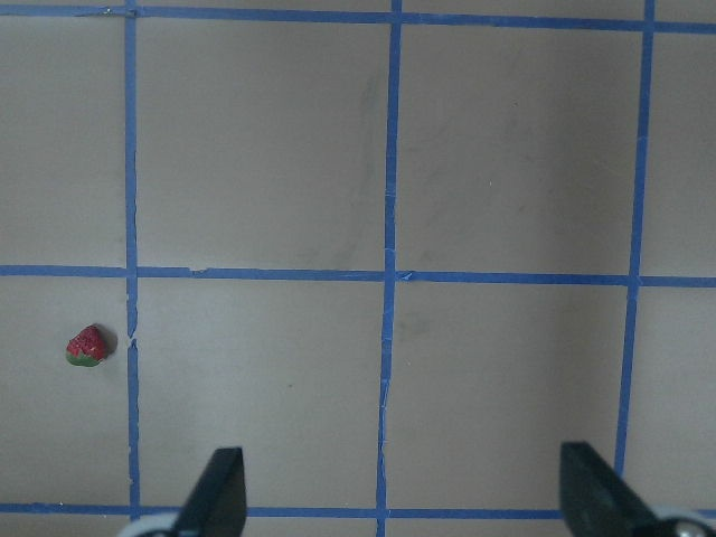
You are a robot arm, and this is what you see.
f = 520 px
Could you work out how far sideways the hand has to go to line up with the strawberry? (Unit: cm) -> 26.4 cm to the left.
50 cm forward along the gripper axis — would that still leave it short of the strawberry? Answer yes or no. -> No.
